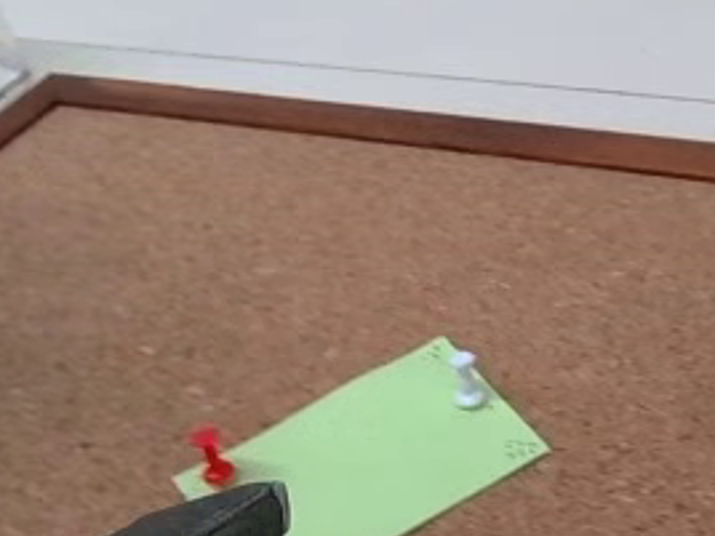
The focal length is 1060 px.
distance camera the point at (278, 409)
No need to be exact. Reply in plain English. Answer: 27 cm, roughly.
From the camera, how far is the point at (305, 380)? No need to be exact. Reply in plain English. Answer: Roughly 27 cm from the viewpoint.
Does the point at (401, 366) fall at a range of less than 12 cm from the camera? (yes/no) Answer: no
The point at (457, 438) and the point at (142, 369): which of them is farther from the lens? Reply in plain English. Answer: That would be the point at (142, 369).
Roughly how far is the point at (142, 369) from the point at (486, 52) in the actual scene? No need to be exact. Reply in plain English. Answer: roughly 20 cm
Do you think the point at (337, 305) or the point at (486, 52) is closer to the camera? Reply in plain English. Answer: The point at (337, 305) is closer.
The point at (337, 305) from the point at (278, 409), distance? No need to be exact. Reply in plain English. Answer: Best guess: 4 cm.
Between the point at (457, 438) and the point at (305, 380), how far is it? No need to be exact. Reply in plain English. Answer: approx 5 cm
